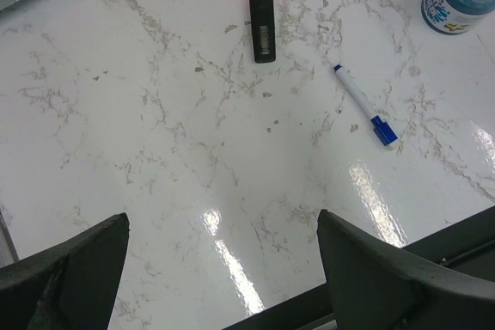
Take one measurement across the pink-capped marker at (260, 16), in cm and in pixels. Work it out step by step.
Real size ~ 2.5 cm
Edge pixels: (251, 17), (273, 15)
Size in pixels = sqrt((273 - 251)**2 + (17 - 15)**2) = 22 px
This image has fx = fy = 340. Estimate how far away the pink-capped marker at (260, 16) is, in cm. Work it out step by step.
Distance from the camera = focal length * real size / size in pixels = 340 * 2.5 / 22 = 38.6 cm
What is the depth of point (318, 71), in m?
0.384
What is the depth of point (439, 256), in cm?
36.2
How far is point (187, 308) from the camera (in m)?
0.377
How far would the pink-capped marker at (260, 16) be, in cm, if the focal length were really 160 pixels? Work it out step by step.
Distance from the camera = focal length * real size / size in pixels = 160 * 2.5 / 22 = 18.2 cm
